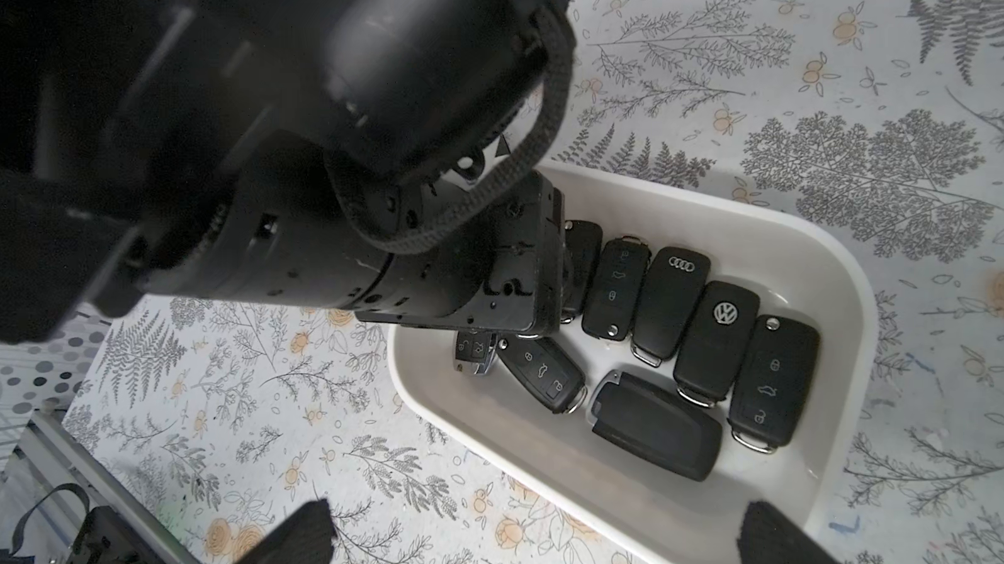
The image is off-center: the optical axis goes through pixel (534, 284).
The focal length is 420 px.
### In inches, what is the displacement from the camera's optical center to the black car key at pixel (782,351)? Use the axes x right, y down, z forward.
(5.3, 1.3, 9.1)

